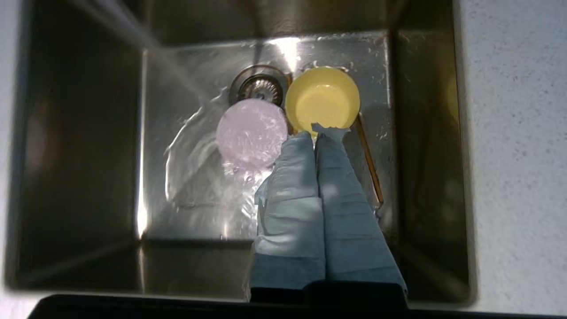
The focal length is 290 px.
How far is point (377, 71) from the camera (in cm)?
50.0
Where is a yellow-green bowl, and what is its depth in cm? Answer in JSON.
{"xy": [324, 96], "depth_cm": 50.5}
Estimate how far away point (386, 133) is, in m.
0.49
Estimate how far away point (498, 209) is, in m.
0.26
